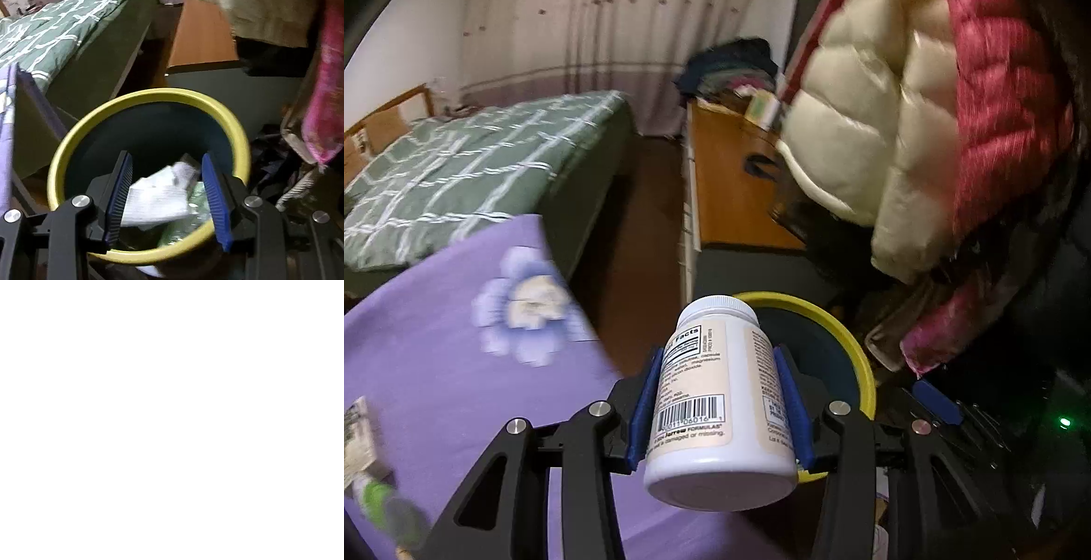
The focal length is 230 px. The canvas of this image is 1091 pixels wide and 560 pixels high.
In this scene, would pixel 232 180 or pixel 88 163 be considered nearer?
pixel 232 180

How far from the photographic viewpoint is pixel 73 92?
0.869 metres

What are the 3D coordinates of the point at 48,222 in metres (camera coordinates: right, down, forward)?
(-0.046, 0.033, 0.075)

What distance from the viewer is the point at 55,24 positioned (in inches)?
46.66

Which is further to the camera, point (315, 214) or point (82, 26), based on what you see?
point (82, 26)

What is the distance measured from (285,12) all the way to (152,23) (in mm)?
2191

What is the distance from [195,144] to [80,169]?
6.62 inches

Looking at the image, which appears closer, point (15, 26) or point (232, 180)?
point (232, 180)

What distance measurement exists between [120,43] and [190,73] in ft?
2.771

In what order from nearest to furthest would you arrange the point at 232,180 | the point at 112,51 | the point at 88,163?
the point at 232,180
the point at 88,163
the point at 112,51

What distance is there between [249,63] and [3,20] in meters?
2.842

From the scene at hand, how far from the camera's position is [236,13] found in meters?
0.187

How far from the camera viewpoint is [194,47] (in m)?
0.628

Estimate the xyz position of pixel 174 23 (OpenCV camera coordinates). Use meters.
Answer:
(0.030, -1.211, 2.204)

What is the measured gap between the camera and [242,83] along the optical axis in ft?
1.864

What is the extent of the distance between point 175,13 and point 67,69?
6.369 feet

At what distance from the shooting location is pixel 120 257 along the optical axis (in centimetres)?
18.0

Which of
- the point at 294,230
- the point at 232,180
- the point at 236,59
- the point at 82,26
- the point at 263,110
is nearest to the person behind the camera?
the point at 294,230

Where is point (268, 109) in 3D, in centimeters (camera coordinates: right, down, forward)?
(27.6, -8.0, 61.4)

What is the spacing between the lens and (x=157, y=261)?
17.5 cm

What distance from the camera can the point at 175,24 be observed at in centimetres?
218.6

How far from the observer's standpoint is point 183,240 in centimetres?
18.2

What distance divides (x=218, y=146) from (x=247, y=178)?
0.094 meters
